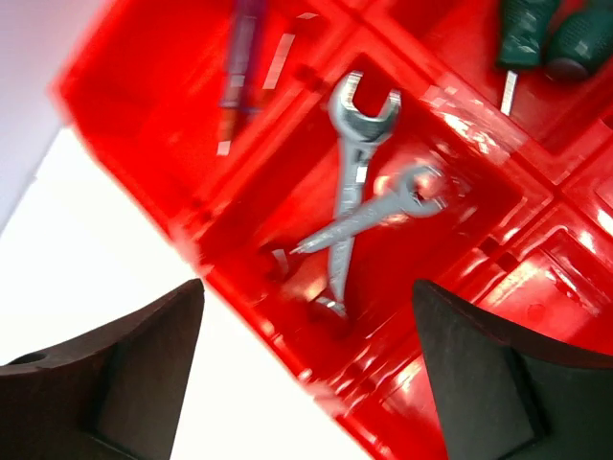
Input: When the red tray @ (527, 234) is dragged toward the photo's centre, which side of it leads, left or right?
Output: left
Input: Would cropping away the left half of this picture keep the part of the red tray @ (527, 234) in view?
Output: yes
